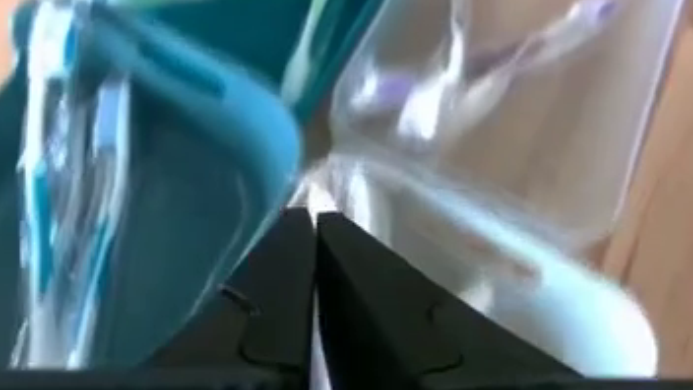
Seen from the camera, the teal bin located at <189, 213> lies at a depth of 301 mm.
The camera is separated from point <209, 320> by 68 mm.
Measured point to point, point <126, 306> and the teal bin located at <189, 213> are 52 mm apart.
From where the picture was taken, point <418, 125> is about 258 mm away.
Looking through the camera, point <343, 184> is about 244 mm away.
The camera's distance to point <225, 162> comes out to 309 mm.
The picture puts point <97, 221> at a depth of 269 mm.
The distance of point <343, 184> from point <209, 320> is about 177 mm.
